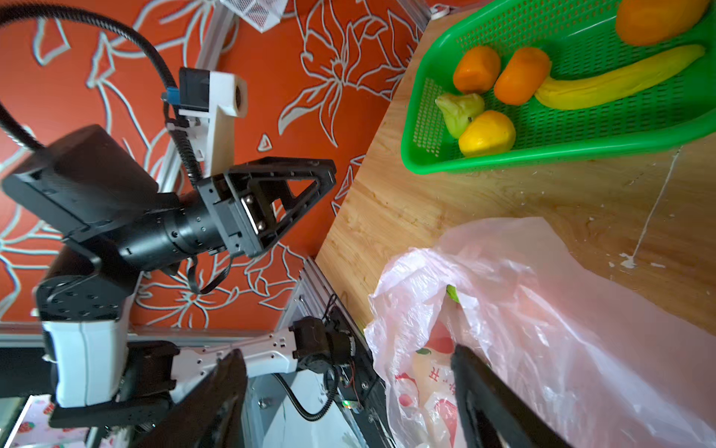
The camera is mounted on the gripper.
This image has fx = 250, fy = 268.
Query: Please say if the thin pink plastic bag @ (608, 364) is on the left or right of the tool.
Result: right
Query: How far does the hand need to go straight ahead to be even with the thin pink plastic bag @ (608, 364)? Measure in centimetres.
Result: about 2.2 centimeters
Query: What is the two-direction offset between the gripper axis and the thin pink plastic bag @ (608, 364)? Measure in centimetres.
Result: 13.8 centimeters to the right and 3.7 centimeters down
